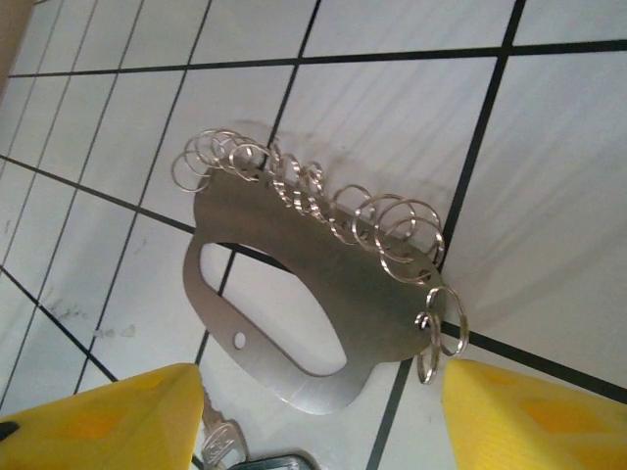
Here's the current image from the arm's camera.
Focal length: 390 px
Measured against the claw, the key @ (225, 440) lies left.
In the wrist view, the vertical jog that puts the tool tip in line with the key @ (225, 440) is 8.5 centimetres down.
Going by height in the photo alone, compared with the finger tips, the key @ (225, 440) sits lower.
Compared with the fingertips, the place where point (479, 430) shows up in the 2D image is lower.
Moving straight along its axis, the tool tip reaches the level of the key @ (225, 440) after 4.6 centimetres.
